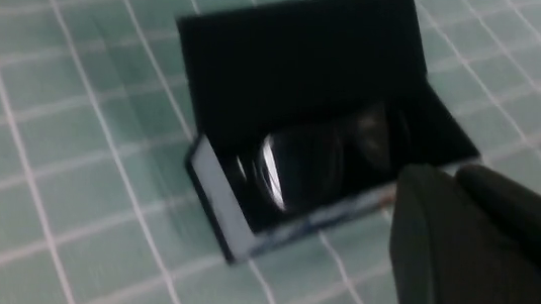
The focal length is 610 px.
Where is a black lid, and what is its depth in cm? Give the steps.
Location: (265, 66)
Endpoints: (293, 0), (313, 111)
Size in the image = sqrt((313 - 293)^2 + (111 - 0)^2) = 113 px
Real size: about 6.6 cm
Depth = focal length * real size / size in the image = 610 * 6.6 / 113 = 35.6 cm
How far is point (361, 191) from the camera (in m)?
0.32
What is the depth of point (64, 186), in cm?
30.4
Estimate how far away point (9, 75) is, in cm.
33.4
